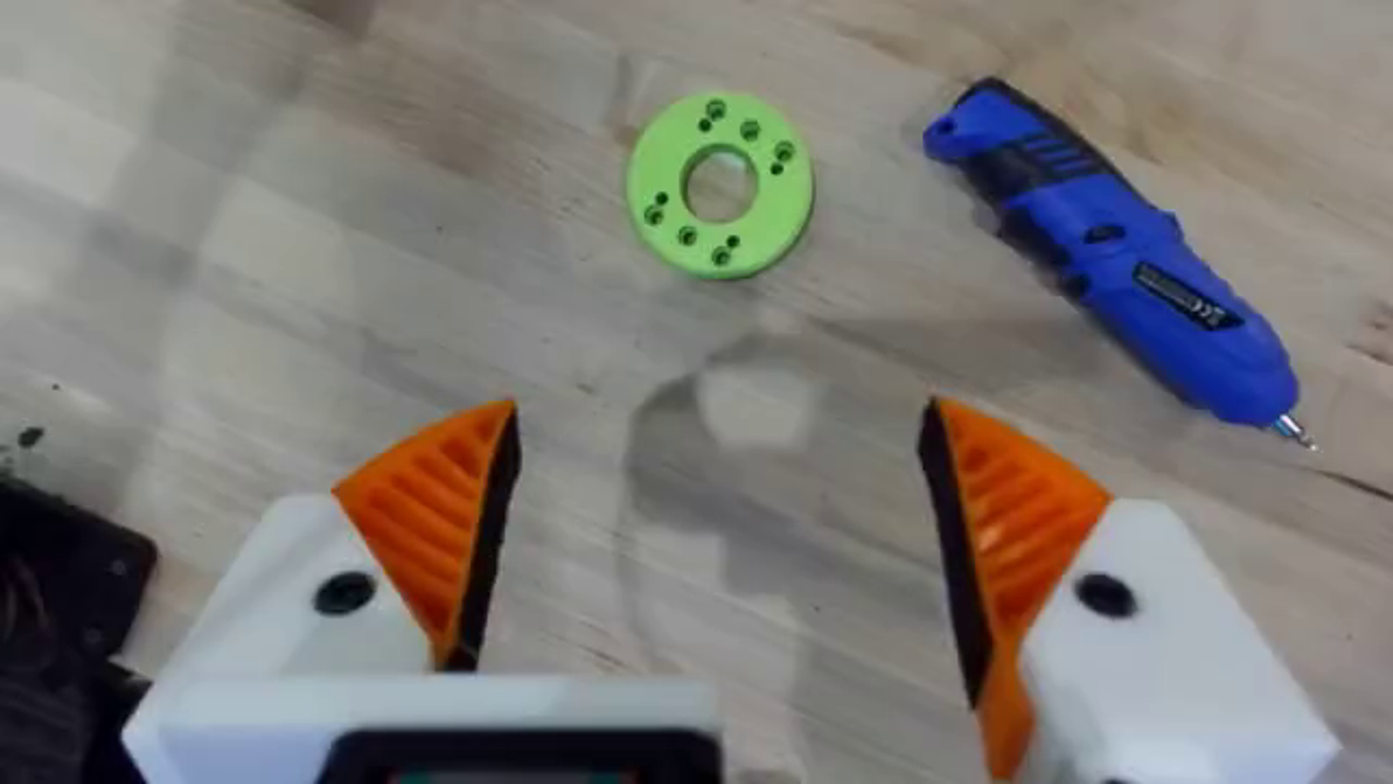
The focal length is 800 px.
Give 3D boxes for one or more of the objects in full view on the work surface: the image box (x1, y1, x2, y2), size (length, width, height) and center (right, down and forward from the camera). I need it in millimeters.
- blue electric screwdriver: [923, 78, 1317, 449]; [211, 50, 48]; [192, -56, 362] mm
- black plastic part: [997, 209, 1069, 270]; [34, 10, 36]; [154, -71, 370] mm
- green ring: [627, 94, 814, 279]; [86, 85, 22]; [12, -99, 386] mm

